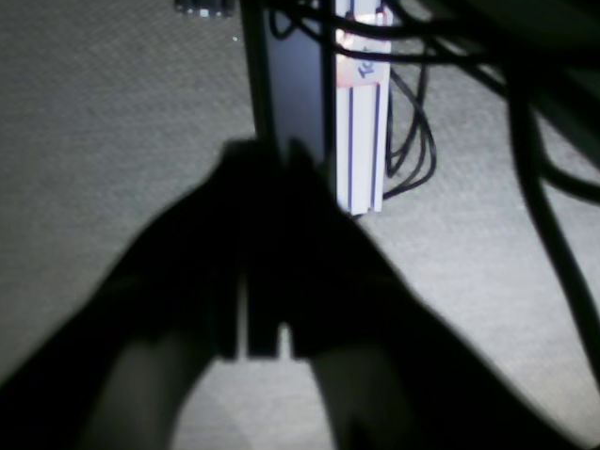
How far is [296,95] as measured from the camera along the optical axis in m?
0.59

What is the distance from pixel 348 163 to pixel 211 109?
182mm

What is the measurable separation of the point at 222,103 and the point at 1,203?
33.9 centimetres

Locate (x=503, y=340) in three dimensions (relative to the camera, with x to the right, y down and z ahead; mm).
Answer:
(382, 218, 997)

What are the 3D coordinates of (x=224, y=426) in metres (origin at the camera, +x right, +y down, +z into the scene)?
(-0.165, 0.439, 1.106)

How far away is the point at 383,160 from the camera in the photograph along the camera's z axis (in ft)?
2.14

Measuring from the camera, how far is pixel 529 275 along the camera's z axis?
883 millimetres

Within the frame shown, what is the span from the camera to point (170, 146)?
2.110ft

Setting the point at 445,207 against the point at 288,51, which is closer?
the point at 288,51

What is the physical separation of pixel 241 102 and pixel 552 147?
0.43 m

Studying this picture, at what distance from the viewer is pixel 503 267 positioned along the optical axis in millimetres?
862

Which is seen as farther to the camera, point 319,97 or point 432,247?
point 432,247

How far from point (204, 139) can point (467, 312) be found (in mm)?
569

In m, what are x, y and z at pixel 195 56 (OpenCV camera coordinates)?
(-0.120, -0.192, 0.576)

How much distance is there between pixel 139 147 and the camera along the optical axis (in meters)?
0.64

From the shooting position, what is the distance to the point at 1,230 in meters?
0.70

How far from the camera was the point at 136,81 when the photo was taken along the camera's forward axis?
58.5 cm

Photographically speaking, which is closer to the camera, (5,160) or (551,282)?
(5,160)

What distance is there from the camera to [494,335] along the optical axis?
0.98m

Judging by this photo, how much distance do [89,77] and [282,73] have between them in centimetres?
22.4

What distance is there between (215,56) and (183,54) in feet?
0.12
